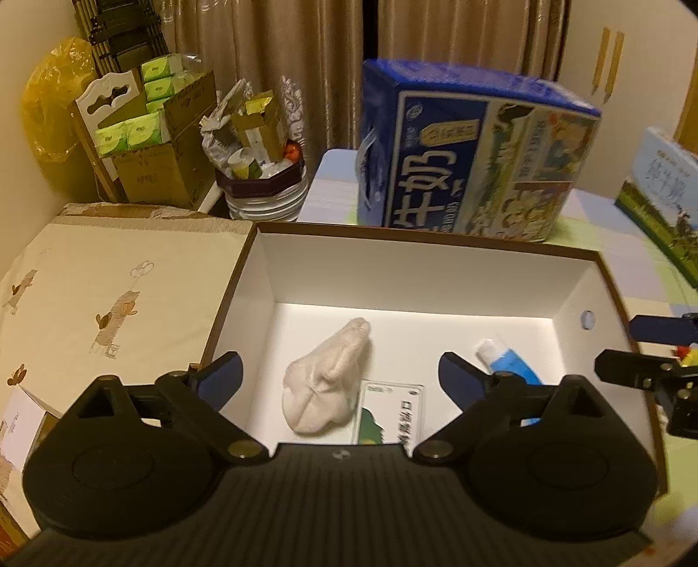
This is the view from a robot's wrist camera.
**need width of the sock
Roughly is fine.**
Best guess: 6 cm.

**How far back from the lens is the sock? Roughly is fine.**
Approximately 24 cm.

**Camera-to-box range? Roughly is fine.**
Estimated at 30 cm.

